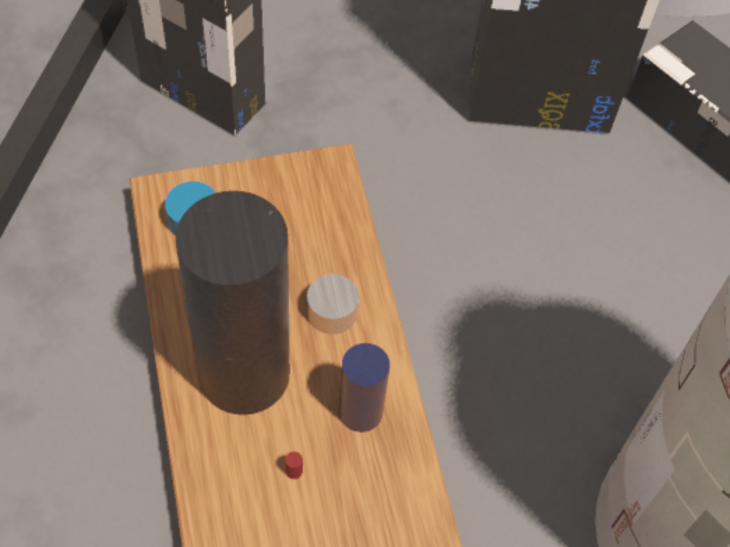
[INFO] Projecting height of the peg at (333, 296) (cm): 0.9 cm
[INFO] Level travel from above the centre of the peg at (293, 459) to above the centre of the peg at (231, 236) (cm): 3.2 cm
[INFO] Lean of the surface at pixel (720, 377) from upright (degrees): 0°
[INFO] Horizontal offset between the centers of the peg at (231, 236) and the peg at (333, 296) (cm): 3.1 cm
